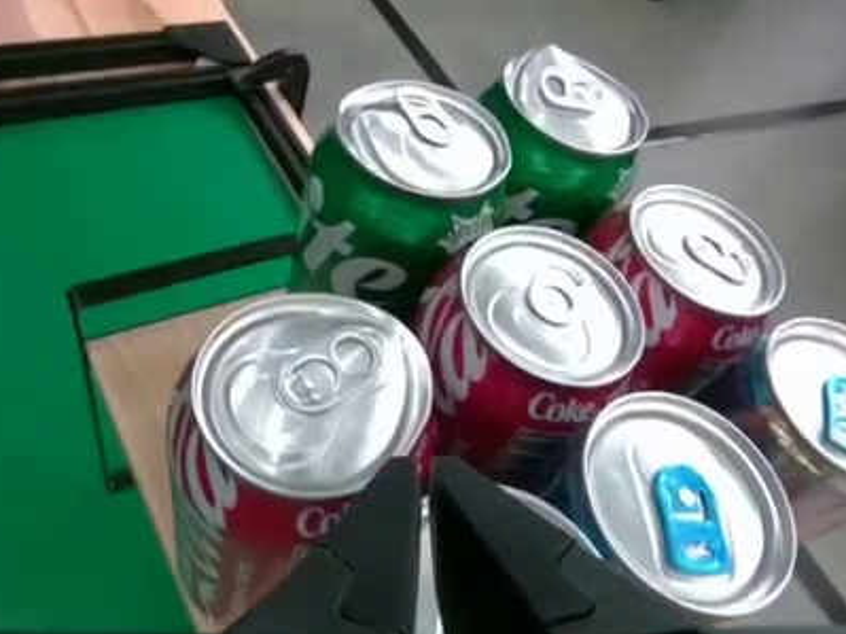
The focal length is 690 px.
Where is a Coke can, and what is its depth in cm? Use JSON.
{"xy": [529, 314], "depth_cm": 18.3}
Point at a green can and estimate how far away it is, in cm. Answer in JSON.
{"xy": [571, 113], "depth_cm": 23.4}
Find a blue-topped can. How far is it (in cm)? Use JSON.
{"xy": [668, 492], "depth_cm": 14.9}
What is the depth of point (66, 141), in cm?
53.7
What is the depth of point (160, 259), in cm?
49.6
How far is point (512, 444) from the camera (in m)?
0.19
